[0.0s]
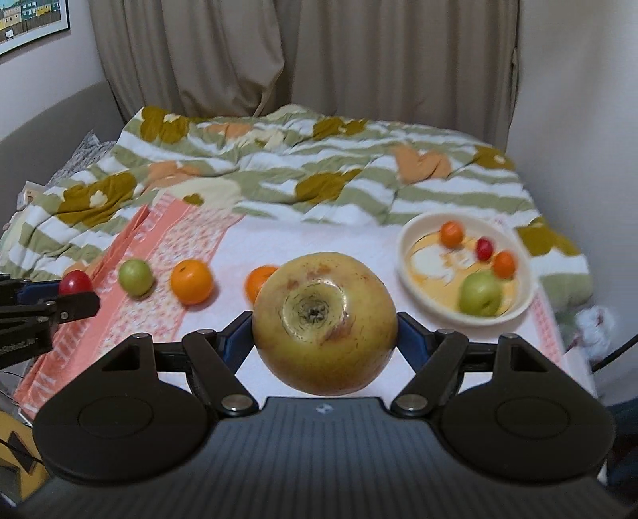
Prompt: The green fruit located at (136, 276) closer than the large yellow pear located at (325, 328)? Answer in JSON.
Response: {"answer": false}

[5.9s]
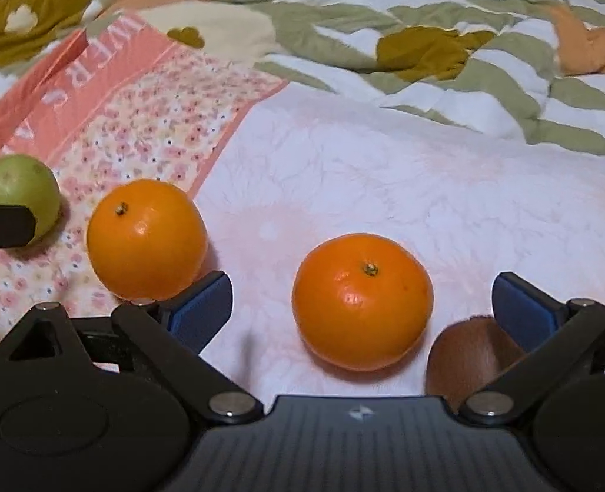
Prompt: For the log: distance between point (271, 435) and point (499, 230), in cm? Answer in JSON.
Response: {"answer_cm": 20.5}

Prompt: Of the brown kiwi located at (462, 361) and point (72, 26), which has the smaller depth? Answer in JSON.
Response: {"answer": "brown kiwi located at (462, 361)"}

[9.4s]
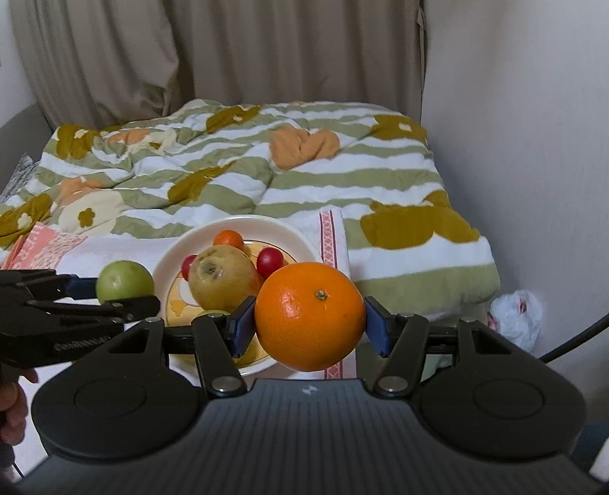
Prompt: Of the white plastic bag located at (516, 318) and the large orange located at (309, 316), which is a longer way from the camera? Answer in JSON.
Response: {"answer": "white plastic bag"}

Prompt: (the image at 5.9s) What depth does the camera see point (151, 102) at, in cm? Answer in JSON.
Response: {"answer_cm": 29.1}

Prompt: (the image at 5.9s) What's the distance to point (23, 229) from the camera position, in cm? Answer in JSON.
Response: {"answer_cm": 16.9}

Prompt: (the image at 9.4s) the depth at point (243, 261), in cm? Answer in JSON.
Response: {"answer_cm": 26.3}

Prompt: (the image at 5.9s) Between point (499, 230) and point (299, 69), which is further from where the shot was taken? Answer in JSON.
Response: {"answer": "point (299, 69)"}

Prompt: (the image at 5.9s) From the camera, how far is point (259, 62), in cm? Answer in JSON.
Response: {"answer_cm": 60.8}

